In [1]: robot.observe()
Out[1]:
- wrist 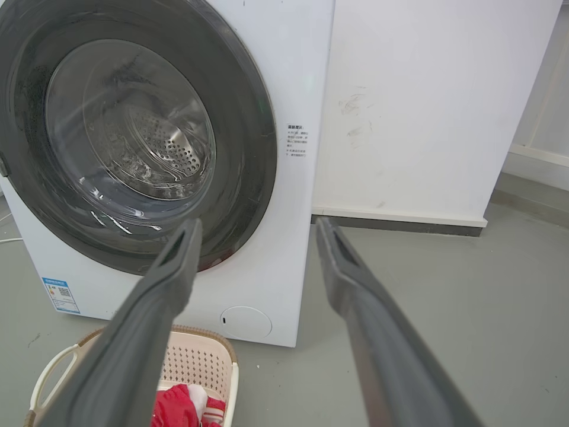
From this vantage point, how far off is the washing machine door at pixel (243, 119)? It's about 0.391 m away.
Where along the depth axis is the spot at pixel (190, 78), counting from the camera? The depth is 0.389 m.
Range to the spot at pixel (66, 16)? Somewhere near 0.352 m.
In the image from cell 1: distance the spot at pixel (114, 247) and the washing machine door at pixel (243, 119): Just about 0.358 m.
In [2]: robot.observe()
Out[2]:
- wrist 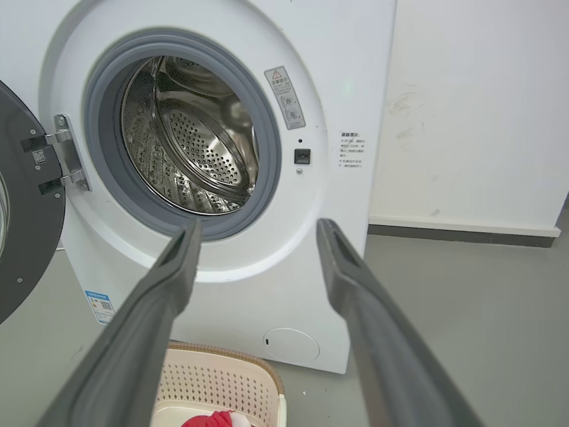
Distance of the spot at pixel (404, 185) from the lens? Approximately 1.019 m.
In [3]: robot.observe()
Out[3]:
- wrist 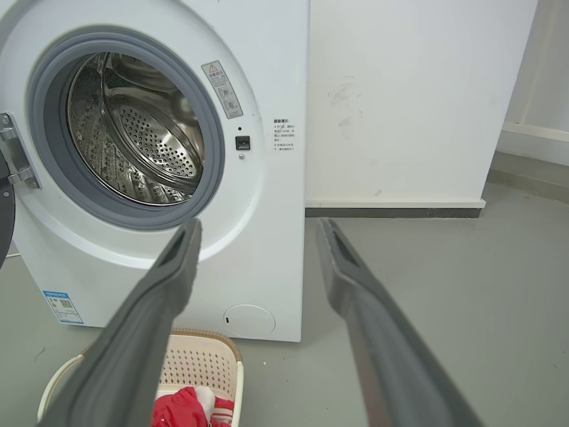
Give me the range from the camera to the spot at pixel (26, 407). Close to 0.545 m.
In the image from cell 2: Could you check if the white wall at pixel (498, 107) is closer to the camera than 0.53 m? no
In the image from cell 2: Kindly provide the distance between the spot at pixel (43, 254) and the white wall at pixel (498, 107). Around 1.164 m, point to point.
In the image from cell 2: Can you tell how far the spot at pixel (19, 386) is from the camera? 0.592 m or so.
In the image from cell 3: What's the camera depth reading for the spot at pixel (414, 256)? It's about 0.987 m away.
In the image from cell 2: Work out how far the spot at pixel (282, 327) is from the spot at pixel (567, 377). I'd say 0.613 m.
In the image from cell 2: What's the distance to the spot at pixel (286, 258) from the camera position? I'd estimate 0.496 m.
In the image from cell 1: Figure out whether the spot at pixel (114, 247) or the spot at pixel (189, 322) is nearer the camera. It looks like the spot at pixel (114, 247) is nearer.
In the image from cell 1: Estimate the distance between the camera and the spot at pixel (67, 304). Depth: 0.672 m.
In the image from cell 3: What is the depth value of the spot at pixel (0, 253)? Somewhere near 0.455 m.
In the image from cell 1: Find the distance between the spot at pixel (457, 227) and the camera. 1.167 m.
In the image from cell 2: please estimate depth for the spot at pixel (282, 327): The camera is 0.581 m from the spot at pixel (282, 327).
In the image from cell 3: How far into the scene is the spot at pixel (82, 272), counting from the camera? Roughly 0.591 m from the viewpoint.
